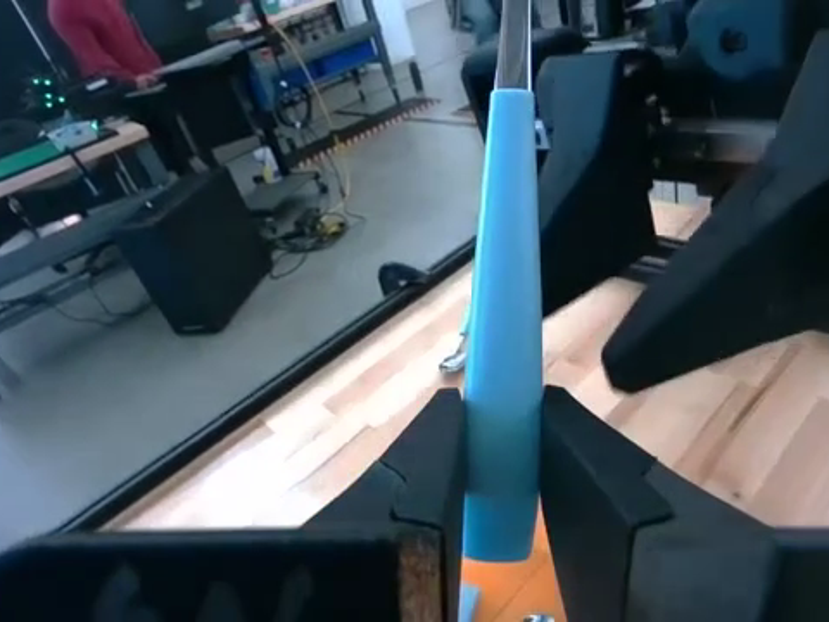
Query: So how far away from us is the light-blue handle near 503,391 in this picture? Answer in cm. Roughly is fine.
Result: It's roughly 10 centimeters from the lens.
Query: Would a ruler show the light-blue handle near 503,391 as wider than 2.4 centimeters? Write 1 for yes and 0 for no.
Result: 0
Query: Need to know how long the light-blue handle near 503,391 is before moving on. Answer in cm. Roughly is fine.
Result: I make the light-blue handle near 503,391 about 9 centimeters.
